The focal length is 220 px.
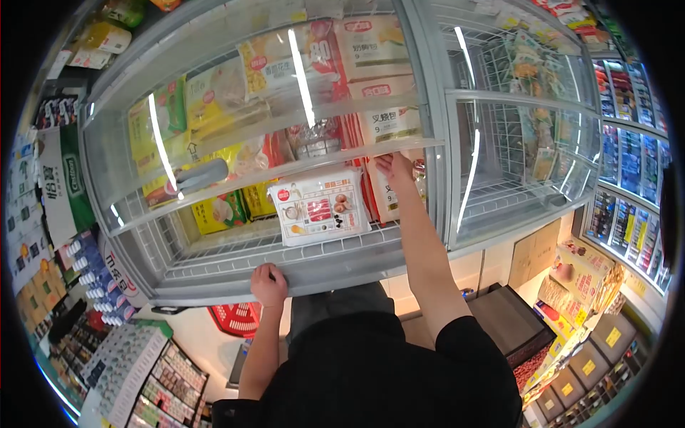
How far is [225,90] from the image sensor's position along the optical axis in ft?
1.619

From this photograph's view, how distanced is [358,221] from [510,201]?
515 millimetres

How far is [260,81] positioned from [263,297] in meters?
0.544

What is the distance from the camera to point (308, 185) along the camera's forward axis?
1.839ft

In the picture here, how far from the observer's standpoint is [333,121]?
0.862 m

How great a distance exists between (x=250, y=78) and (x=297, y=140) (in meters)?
0.456

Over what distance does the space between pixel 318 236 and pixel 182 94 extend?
0.648 meters

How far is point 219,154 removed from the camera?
0.588 metres

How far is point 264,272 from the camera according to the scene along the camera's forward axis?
0.505m

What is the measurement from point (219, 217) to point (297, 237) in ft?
1.792

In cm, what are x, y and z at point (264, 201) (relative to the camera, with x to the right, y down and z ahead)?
(-36.8, -8.0, 99.3)

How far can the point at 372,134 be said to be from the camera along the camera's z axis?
21.08 inches

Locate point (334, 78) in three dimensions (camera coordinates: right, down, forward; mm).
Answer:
(-18, -370, 497)

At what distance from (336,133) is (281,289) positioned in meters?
0.698

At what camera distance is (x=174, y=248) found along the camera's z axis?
0.719 m

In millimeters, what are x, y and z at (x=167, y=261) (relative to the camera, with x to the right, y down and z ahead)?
(-694, 175, 659)

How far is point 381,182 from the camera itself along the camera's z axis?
61.3cm

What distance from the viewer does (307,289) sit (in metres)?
0.550
